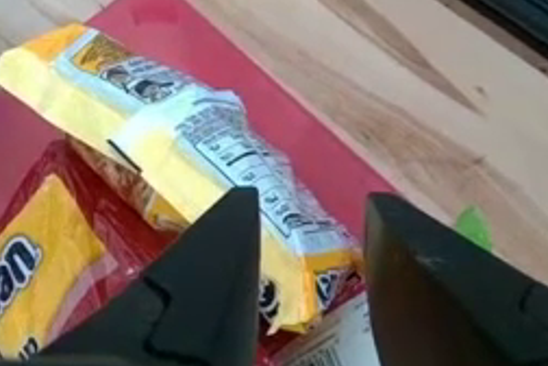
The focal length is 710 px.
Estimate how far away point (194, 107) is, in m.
0.203
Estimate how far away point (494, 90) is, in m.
0.339
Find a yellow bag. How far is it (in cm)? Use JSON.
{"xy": [168, 129], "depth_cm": 19.9}
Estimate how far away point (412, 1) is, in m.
0.363
